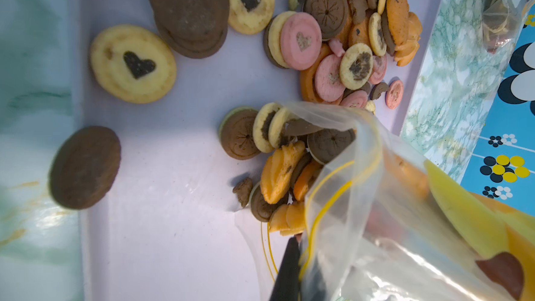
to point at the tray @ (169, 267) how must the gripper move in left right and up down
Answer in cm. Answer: left by 8.3 cm; down by 4.6 cm
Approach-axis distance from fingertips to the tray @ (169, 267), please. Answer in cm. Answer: about 2.0 cm
